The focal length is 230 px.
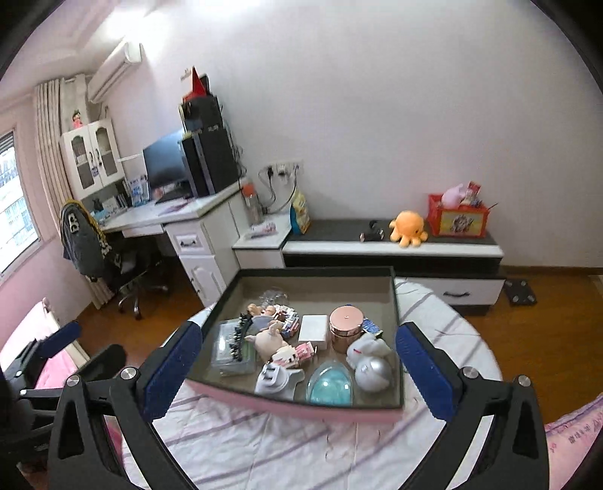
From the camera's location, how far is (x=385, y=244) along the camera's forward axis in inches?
42.42

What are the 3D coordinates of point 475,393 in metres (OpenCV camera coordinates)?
(0.062, 0.047, 0.053)

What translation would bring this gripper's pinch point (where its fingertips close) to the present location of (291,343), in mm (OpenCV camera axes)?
(-9, 91, 204)

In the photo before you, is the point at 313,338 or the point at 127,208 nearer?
the point at 313,338

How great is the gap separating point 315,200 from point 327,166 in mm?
235

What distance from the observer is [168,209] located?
4.032ft

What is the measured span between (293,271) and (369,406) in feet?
0.87

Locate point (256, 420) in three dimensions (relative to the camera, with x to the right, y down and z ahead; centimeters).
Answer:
(-5.1, 20.4, 23.7)

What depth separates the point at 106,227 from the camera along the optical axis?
1434 mm

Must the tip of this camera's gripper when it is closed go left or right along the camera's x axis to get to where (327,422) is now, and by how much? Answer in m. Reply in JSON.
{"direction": "right", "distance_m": 0.035}

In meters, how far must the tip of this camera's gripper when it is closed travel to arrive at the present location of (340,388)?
0.19

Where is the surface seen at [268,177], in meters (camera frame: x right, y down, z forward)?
(-0.179, -0.508, 1.398)

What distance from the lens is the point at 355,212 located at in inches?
53.78

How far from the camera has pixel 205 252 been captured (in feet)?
3.81

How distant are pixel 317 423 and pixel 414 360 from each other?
0.20 metres

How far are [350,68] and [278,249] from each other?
1.08 metres

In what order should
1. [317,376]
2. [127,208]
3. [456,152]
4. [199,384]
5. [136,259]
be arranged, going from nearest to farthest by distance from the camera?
[199,384], [317,376], [456,152], [136,259], [127,208]

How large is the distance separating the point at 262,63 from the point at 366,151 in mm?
812

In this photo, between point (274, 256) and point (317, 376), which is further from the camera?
point (274, 256)

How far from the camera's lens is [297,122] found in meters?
1.17

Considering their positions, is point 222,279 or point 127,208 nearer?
point 222,279

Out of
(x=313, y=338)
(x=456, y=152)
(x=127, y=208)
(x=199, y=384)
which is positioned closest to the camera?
(x=199, y=384)

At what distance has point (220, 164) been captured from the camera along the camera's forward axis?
1210mm

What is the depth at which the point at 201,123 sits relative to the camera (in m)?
1.04

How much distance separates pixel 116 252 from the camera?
135.6cm

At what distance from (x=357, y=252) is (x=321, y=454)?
95.9cm

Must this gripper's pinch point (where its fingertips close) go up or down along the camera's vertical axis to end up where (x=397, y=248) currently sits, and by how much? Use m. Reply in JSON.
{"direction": "up", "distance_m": 0.086}
